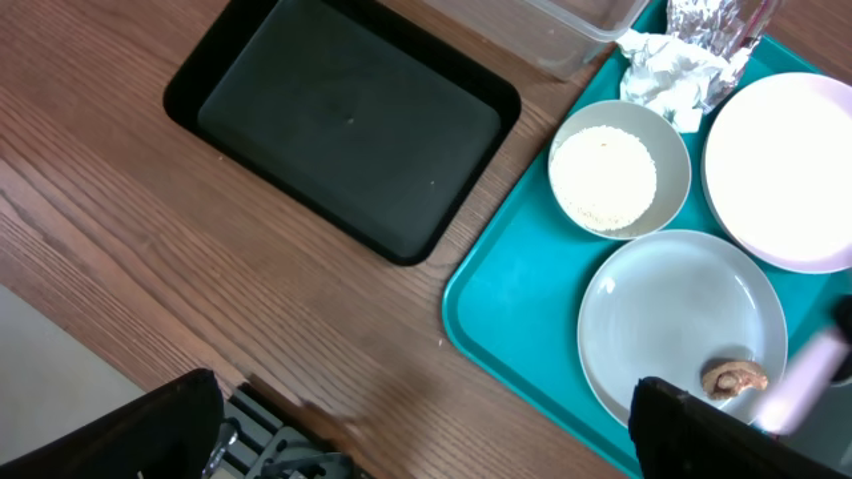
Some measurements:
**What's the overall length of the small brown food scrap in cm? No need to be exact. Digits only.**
5

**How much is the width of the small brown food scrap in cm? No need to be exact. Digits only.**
3

